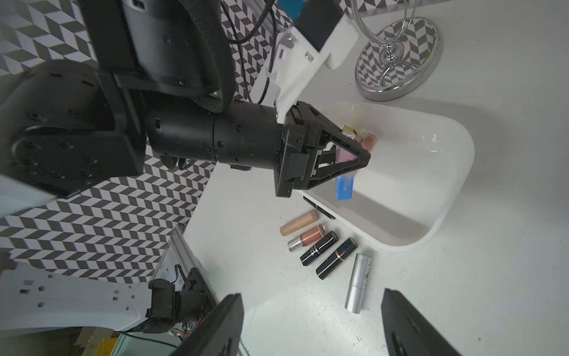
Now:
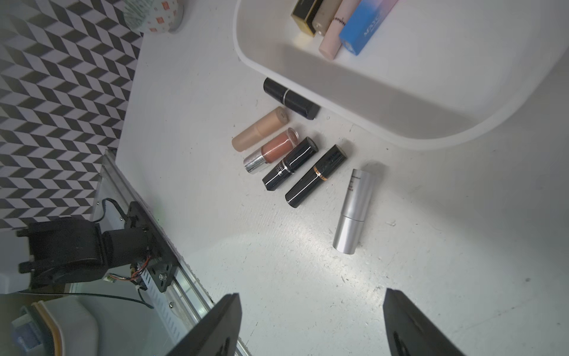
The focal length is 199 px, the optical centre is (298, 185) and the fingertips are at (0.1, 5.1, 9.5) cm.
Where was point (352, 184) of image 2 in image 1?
[356, 263]
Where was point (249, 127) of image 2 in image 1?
[292, 220]
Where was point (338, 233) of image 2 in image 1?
[348, 298]
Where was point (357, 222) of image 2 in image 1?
[360, 289]
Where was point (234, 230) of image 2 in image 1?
[275, 295]
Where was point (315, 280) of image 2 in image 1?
[337, 339]
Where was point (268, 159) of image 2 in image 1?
[304, 243]
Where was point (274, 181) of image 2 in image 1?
[308, 259]
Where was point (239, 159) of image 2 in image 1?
[283, 241]
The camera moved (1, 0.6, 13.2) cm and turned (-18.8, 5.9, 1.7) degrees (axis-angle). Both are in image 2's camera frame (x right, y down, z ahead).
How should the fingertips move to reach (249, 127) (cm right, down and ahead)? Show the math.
Same point in image 1: (292, 220)
Lens distortion: small, but non-square pixels can throw off triangulation
Depth ≈ 25.9 cm
Right of the camera ≈ -6.4 cm
Down from the camera ≈ -7.2 cm
Offset = (right, down, depth) - fingertips = (-6.4, -7.2, 25.9) - (0.1, 5.1, 9.5) = (-6.5, -12.3, 16.4) cm
Between the fingers? no
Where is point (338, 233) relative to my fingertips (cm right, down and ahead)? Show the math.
Same point in image 1: (348, 298)
Lens distortion: small, but non-square pixels can throw off triangulation
Depth ≈ 18.9 cm
Right of the camera ≈ 3.8 cm
Down from the camera ≈ 4.2 cm
Offset = (right, down, depth) - fingertips = (3.8, 4.2, 18.9) - (0.1, 5.1, 9.5) = (3.7, -0.9, 9.4) cm
Between the fingers? no
